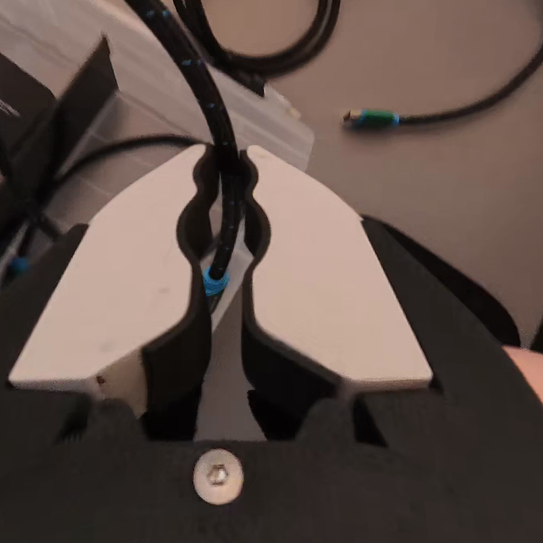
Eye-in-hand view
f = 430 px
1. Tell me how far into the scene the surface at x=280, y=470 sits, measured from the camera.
~5.7 centimetres.
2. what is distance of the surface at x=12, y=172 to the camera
~21.2 centimetres.
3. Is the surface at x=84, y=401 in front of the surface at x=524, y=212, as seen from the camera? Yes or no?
Yes.
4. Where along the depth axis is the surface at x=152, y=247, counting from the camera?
~8.7 centimetres.
